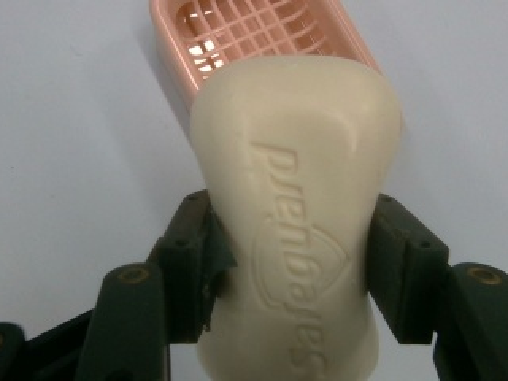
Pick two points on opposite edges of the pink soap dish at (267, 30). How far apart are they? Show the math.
True size ≈ 9.3 cm
Opposite edges: (164, 54), (347, 18)
Apparent size = √((347 − 164)² + (54 − 18)²) = 187 px
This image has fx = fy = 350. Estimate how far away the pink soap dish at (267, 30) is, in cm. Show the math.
Distance from the camera = focal length × true size / apparent size = 350 × 9.3 / 187 = 17.4 cm
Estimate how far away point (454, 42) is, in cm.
20.3
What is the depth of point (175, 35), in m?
0.152
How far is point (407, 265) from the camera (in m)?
0.074
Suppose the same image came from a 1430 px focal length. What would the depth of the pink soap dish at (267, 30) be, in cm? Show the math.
Distance from the camera = focal length × true size / apparent size = 1430 × 9.3 / 187 = 71.1 cm
